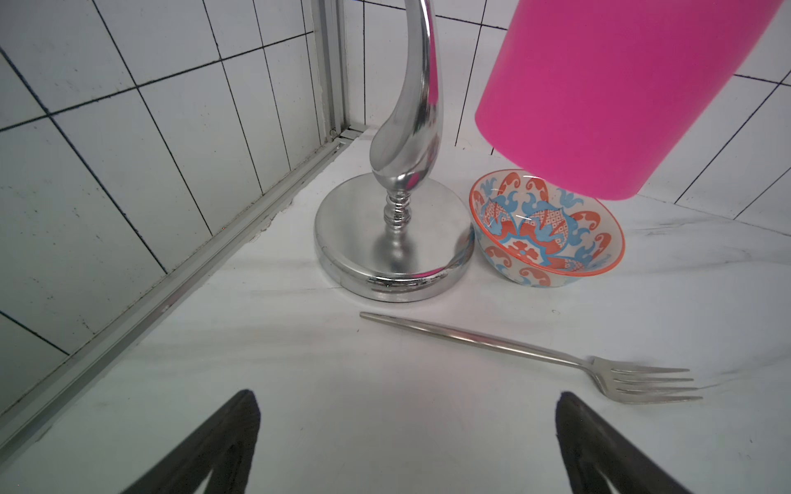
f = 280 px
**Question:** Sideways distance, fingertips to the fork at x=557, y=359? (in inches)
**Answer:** 4.1 inches to the right

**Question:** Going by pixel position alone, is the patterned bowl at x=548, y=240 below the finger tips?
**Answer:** no

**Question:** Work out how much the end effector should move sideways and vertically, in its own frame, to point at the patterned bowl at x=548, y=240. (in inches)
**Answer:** 5.3 inches to the right; 1.1 inches down

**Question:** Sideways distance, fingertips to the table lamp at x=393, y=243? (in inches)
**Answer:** 0.5 inches to the left

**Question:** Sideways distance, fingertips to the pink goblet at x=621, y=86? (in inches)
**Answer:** 2.9 inches to the right

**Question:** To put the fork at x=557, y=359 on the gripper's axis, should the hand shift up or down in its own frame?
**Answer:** down

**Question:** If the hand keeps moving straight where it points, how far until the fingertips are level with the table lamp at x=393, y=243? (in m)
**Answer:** 0.146 metres

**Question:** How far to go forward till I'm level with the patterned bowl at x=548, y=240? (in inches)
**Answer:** 7.1 inches

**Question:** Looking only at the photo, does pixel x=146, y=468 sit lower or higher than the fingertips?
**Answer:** lower

